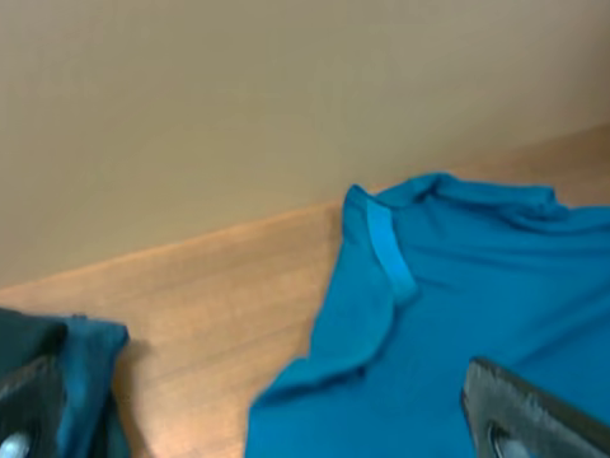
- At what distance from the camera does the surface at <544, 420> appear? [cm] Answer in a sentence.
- Along the camera's viewing axis, the surface at <544, 420> is 7.2 centimeters out.
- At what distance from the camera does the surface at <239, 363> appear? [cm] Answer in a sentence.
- Along the camera's viewing axis, the surface at <239, 363> is 44.2 centimeters out.
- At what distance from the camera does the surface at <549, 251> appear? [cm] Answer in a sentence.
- Along the camera's viewing axis, the surface at <549, 251> is 54.3 centimeters out.
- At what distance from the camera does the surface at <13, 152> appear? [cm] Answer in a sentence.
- Along the camera's viewing axis, the surface at <13, 152> is 45.5 centimeters out.
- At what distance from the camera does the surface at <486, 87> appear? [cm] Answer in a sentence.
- Along the camera's viewing axis, the surface at <486, 87> is 65.3 centimeters out.
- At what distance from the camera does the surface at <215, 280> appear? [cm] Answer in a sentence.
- Along the camera's viewing axis, the surface at <215, 280> is 53.6 centimeters out.
